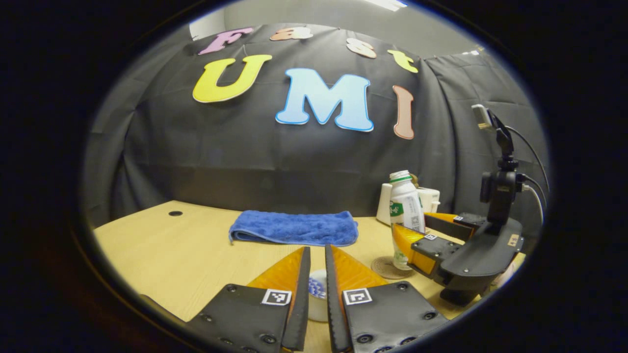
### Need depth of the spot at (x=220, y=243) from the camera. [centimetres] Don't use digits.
Thirty centimetres

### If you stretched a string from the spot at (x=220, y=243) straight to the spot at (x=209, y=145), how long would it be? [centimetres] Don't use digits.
Forty-three centimetres

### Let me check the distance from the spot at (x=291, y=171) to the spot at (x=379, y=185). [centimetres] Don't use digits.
Thirty-eight centimetres

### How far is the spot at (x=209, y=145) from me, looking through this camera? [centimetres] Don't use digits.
Fifty-one centimetres

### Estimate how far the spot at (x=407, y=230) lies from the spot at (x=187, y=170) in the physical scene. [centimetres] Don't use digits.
Seventy-four centimetres

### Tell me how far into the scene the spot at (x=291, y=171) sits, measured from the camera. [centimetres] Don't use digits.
Fifty-seven centimetres

